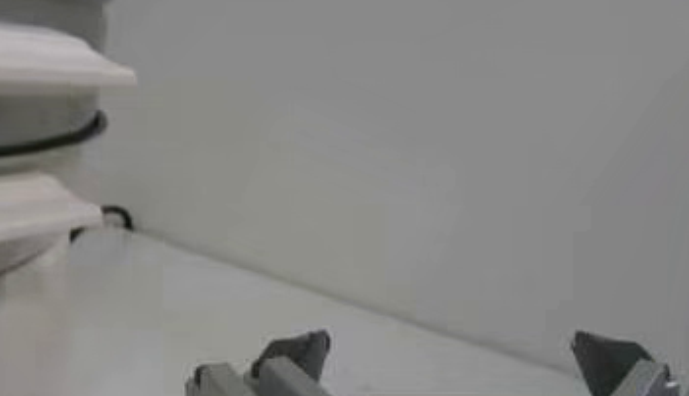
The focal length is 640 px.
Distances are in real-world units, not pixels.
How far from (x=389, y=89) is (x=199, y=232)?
0.226 meters

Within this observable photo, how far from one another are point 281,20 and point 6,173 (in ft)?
1.072

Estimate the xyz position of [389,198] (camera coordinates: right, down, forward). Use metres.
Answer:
(0.040, 0.001, 0.542)

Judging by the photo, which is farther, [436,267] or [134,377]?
[436,267]

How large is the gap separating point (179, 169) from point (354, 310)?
209mm

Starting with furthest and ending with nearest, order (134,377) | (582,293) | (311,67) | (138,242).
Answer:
(138,242), (311,67), (582,293), (134,377)

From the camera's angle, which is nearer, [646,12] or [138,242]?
[646,12]

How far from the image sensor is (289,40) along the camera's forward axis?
556 millimetres

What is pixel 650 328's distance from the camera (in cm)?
48.2

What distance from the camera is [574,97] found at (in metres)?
0.473

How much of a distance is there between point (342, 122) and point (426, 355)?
204 mm

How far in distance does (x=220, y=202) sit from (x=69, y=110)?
301 millimetres

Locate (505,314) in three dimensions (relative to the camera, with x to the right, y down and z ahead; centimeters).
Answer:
(13.4, 9.7, 52.2)

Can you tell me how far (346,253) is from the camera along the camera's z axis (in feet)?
1.851

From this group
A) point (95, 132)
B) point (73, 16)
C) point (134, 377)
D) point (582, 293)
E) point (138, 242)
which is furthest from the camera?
point (138, 242)

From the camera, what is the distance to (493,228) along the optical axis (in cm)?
51.3

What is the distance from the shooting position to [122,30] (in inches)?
24.26

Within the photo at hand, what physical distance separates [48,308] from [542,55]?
367 mm

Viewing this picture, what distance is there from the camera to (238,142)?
586 mm

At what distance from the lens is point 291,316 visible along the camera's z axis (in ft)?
1.719

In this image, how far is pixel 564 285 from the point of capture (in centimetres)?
50.0

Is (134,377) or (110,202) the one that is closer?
(134,377)

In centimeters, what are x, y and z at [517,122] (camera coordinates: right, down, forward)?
(13.6, -5.9, 49.2)
